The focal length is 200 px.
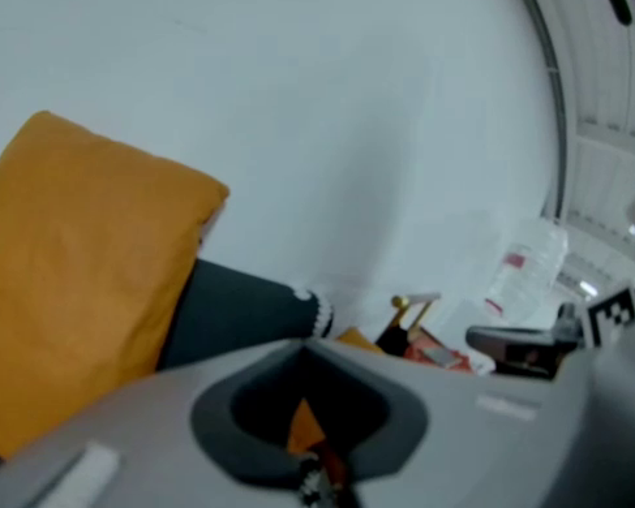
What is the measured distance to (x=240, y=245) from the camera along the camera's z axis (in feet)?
1.19

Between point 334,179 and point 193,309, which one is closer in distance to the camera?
point 193,309

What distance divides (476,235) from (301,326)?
880mm

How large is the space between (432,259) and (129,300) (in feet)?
2.65

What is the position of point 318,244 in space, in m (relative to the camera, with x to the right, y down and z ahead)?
(0.003, -0.022, 0.438)

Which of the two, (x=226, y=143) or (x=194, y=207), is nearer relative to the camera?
(x=194, y=207)

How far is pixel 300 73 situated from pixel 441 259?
75.4 cm

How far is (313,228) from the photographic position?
414 mm

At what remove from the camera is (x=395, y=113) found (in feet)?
1.22

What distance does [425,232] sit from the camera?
23.15 inches

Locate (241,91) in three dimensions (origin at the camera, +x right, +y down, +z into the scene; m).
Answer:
(-0.116, -0.261, 0.243)

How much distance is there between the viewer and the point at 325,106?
308 mm

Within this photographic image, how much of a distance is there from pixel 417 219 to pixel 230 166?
0.51 m

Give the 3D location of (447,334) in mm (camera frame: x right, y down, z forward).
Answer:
(683, 419, 902)

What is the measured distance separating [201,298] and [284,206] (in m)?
0.23

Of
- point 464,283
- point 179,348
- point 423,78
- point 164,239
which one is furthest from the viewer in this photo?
point 464,283

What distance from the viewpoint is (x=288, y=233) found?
39.5cm

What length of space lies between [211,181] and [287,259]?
226 millimetres

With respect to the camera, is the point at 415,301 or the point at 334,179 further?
the point at 415,301

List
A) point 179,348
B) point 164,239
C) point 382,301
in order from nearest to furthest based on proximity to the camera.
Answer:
point 164,239 → point 179,348 → point 382,301

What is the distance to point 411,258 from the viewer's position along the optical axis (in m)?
0.61

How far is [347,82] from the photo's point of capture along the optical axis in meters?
0.30

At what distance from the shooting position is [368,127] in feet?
1.18
